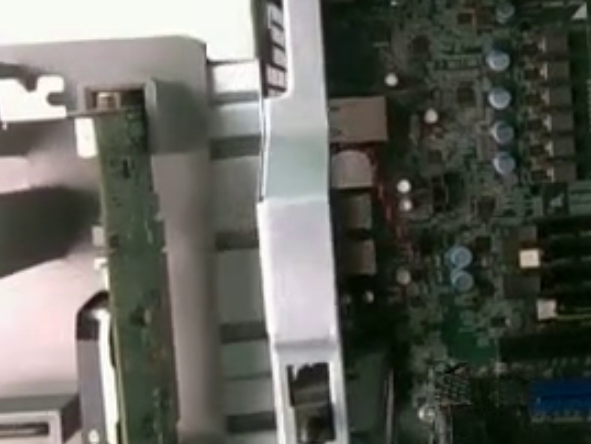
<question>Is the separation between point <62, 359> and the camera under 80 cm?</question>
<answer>yes</answer>
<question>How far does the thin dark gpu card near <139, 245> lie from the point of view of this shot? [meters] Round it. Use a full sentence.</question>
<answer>In this image, the depth of the thin dark gpu card near <139, 245> is roughly 0.33 m.</answer>
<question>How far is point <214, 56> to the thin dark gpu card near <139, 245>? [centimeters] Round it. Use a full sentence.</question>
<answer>Between point <214, 56> and the thin dark gpu card near <139, 245>, the distance is 9 cm.</answer>
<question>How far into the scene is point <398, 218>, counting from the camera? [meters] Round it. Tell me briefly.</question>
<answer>The camera is separated from point <398, 218> by 0.35 m.</answer>
